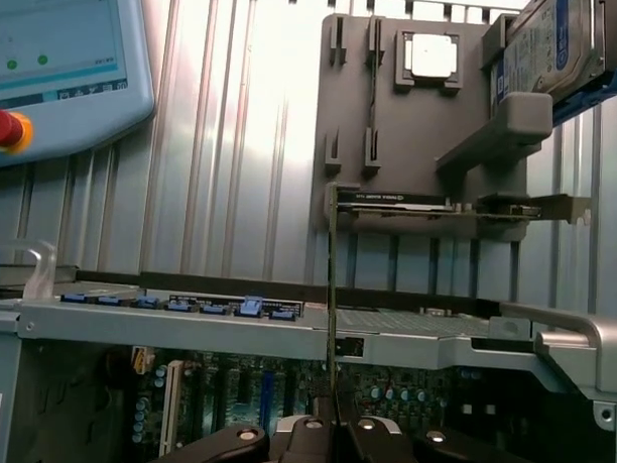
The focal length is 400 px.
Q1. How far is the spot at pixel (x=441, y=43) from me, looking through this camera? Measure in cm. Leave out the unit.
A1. 38.1

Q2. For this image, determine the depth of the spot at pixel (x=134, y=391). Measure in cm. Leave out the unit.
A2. 34.8

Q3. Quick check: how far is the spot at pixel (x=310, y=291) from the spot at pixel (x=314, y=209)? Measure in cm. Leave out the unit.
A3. 7.8

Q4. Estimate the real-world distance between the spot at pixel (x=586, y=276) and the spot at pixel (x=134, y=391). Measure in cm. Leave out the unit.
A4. 44.1

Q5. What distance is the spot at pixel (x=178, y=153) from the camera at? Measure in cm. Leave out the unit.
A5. 38.7

